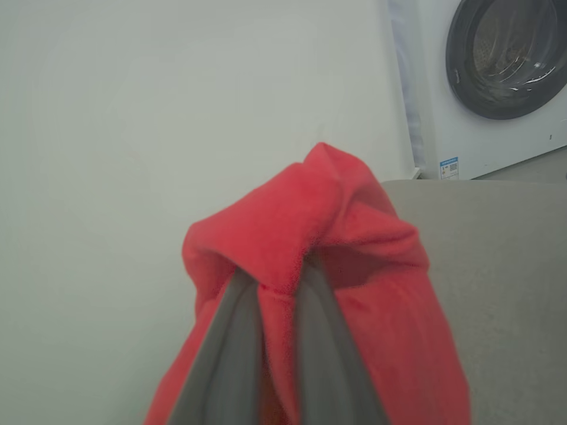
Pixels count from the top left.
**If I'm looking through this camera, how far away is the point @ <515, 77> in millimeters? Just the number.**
745

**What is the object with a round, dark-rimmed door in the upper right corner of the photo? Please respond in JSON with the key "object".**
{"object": "washing machine"}

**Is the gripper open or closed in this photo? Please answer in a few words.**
Closed on the fabric

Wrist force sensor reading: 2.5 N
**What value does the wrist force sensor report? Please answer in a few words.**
2.5 N

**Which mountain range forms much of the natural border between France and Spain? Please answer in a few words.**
The Pyrenees

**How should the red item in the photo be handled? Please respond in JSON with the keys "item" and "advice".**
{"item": "red cloth", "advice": "Move it slowly and keep its loose folds from snagging on nearby objects."}

